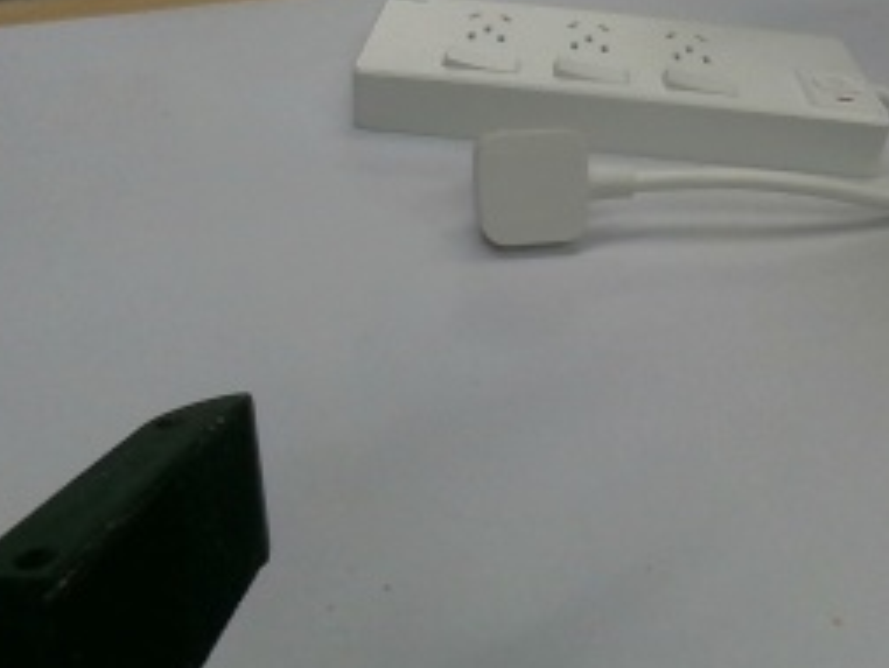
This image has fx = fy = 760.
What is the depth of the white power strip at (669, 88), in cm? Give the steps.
Actual size: about 21.3 cm
Edge pixels: (360, 58), (886, 110)
Apparent size = sqrt((886 - 360)^2 + (110 - 58)^2) = 529 px
Depth = focal length * actual size / apparent size = 760 * 21.3 / 529 = 30.6 cm
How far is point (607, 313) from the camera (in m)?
0.242
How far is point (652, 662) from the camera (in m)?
0.161
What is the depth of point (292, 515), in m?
0.180
